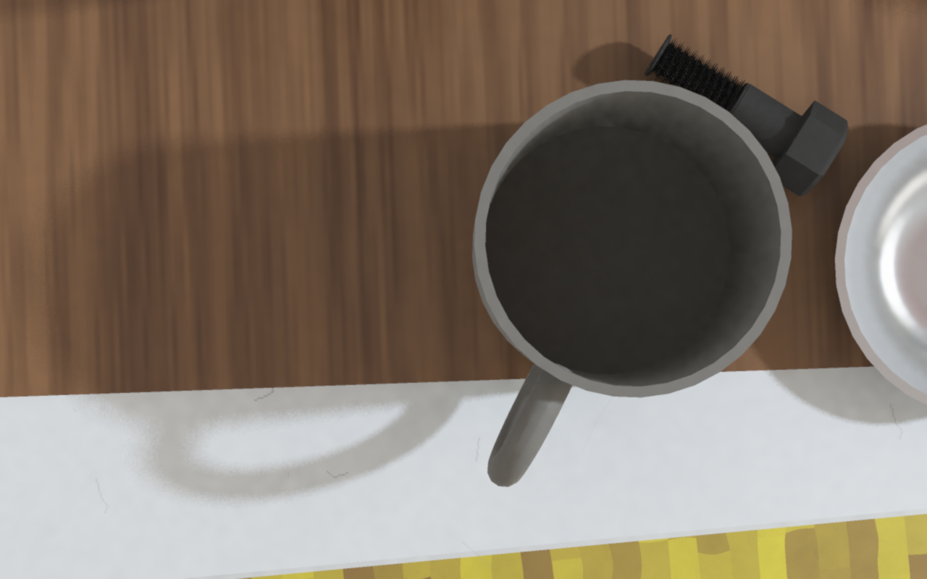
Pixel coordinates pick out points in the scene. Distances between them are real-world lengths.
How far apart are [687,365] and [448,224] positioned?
107 millimetres

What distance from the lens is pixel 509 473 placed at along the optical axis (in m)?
0.531

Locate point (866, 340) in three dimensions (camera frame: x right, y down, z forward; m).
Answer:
(0.126, 0.016, 0.586)

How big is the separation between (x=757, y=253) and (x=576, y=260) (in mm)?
76

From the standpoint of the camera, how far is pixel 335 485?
0.609m

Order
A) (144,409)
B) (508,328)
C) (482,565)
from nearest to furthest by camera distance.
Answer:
(508,328) → (144,409) → (482,565)

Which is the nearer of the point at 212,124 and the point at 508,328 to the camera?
the point at 508,328

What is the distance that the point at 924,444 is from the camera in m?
0.610

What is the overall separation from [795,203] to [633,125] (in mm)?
62

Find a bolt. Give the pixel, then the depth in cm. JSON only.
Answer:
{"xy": [763, 115], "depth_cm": 59.0}

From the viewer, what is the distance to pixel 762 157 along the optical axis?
50.8cm

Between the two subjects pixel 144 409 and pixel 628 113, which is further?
pixel 144 409

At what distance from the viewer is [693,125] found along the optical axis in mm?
544

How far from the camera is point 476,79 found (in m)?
0.610

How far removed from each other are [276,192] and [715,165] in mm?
143

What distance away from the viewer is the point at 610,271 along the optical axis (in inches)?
23.85

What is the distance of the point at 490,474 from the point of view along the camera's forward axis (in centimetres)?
54.3

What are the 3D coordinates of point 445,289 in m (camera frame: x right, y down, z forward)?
(-0.006, 0.000, 0.610)
